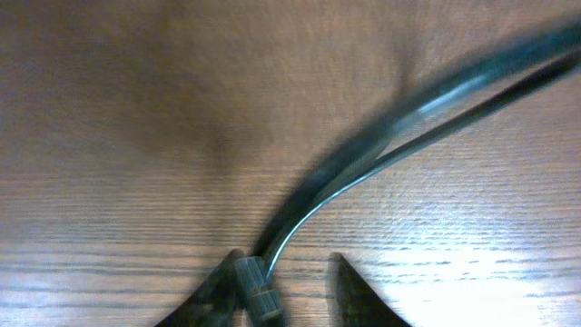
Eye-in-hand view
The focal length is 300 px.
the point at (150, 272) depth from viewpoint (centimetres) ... 15.9
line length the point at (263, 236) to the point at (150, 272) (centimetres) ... 6.6
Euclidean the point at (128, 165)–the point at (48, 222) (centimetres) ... 5.7
